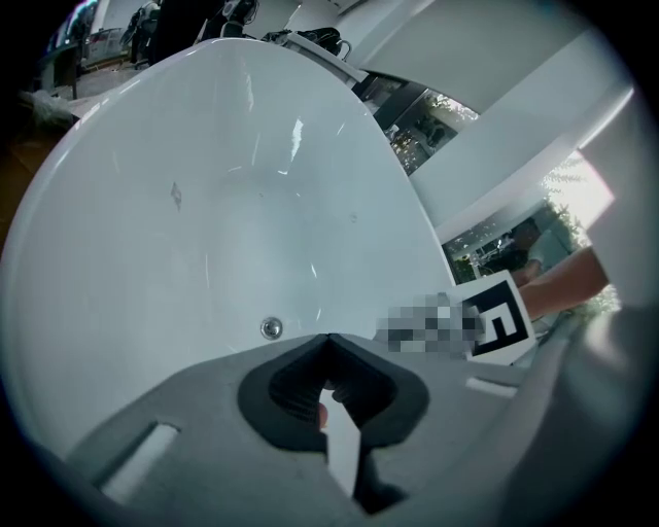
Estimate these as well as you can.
* **nearer the camera, the drain @ [271, 328] or the point at [270, 179]:** the drain @ [271, 328]
* **lens-to-point at [293, 177] distance:** 70.1 centimetres
* **lens-to-point at [242, 168] distance:** 57.7 centimetres
* **the point at [333, 128] distance from viewpoint:** 59.6 centimetres
* **the point at [219, 365] range from camera:** 5.8 centimetres
* **the point at [331, 223] depth estimate:** 60.4 centimetres
* **depth at the point at [203, 283]:** 38.9 centimetres
* **3D distance between the point at [203, 283] and the drain @ [271, 328]:** 24.9 centimetres
